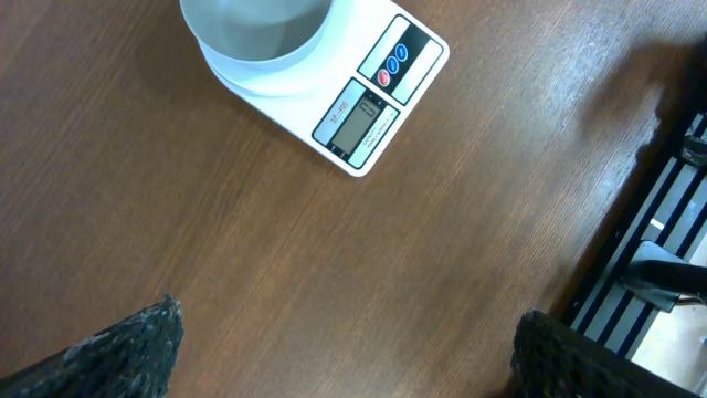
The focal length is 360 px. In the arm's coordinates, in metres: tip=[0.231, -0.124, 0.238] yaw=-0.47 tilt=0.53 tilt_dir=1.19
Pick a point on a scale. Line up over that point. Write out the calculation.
Scale: at (339, 98)
Where the gripper would land: (367, 252)
Gap right in the picture ≈ -0.025 m
Gap up in the picture ≈ 0.141 m
Picture right, in the arm's axes = (cos(yaw), sin(yaw)) = (cos(-0.47), sin(-0.47)) = (0.892, -0.453)
Picture up, in the arm's axes = (-sin(yaw), cos(yaw)) = (0.453, 0.892)
Move = gap right × picture right + gap up × picture up = -0.025 × (0.892, -0.453) + 0.141 × (0.453, 0.892) = (0.042, 0.137) m
Goal = tip + move = (0.231, -0.124) + (0.042, 0.137) = (0.273, 0.013) m
Distance to move = √(0.042² + 0.137²) = 0.143 m
Lined up already (within 0.02 m)? 0.143 ≥ 0.02, so no
